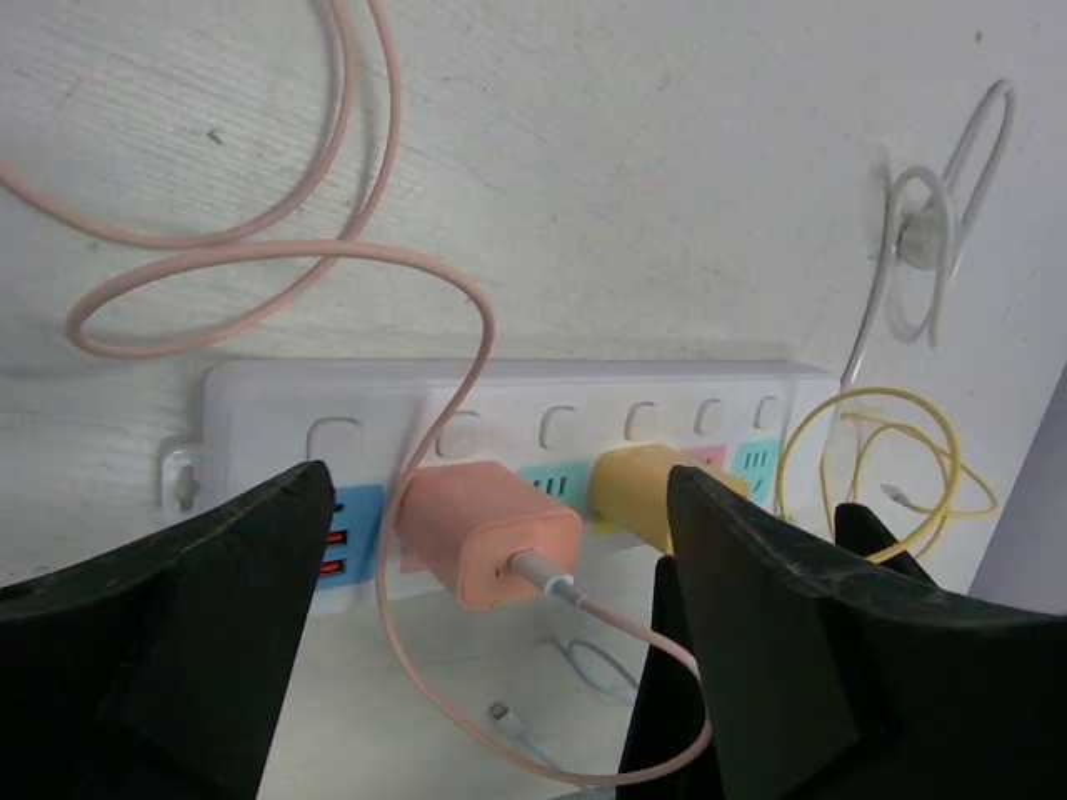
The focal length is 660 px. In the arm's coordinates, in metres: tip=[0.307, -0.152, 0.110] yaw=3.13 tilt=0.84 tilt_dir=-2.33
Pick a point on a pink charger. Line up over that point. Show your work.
Pink charger: pixel (469, 515)
Spot straight below the gripper: (382, 412)
Error right in the picture ≈ 0.009 m
Error up in the picture ≈ -0.024 m
Picture right, in the arm's axes = (cos(yaw), sin(yaw)) = (cos(3.13), sin(3.13)) = (-1.000, 0.012)
Picture up, in the arm's axes = (-sin(yaw), cos(yaw)) = (-0.012, -1.000)
Move = error right * picture right + error up * picture up = 0.009 * (-1.000, 0.012) + (-0.024) * (-0.012, -1.000) = (-0.009, 0.024) m
Goal = tip + move = (0.307, -0.152) + (-0.009, 0.024) = (0.298, -0.128) m
Distance to move = sqrt((-0.009)^2 + 0.024^2) = 0.026 m
Already lined up (within 0.02 m)? 0.026 >= 0.02, so no
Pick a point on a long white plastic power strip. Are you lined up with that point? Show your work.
Long white plastic power strip: pixel (542, 417)
Spot straight below the gripper: (382, 412)
Error right in the picture ≈ 0.060 m
Error up in the picture ≈ -0.013 m
Picture right, in the arm's axes = (cos(yaw), sin(yaw)) = (cos(3.13), sin(3.13)) = (-1.000, 0.012)
Picture up, in the arm's axes = (-sin(yaw), cos(yaw)) = (-0.012, -1.000)
Move = error right * picture right + error up * picture up = 0.060 * (-1.000, 0.012) + (-0.013) * (-0.012, -1.000) = (-0.060, 0.014) m
Goal = tip + move = (0.307, -0.152) + (-0.060, 0.014) = (0.247, -0.138) m
Distance to move = sqrt((-0.060)^2 + 0.014^2) = 0.062 m
Lined up (within 0.02 m)? 0.062 >= 0.02, so no
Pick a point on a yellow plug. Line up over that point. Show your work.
Yellow plug: pixel (627, 487)
Spot straight below the gripper: (382, 412)
Error right in the picture ≈ 0.085 m
Error up in the picture ≈ -0.040 m
Picture right, in the arm's axes = (cos(yaw), sin(yaw)) = (cos(3.13), sin(3.13)) = (-1.000, 0.012)
Picture up, in the arm's axes = (-sin(yaw), cos(yaw)) = (-0.012, -1.000)
Move = error right * picture right + error up * picture up = 0.085 * (-1.000, 0.012) + (-0.040) * (-0.012, -1.000) = (-0.085, 0.041) m
Goal = tip + move = (0.307, -0.152) + (-0.085, 0.041) = (0.222, -0.111) m
Distance to move = sqrt((-0.085)^2 + 0.041^2) = 0.094 m
Already lined up (within 0.02 m)? 0.094 >= 0.02, so no
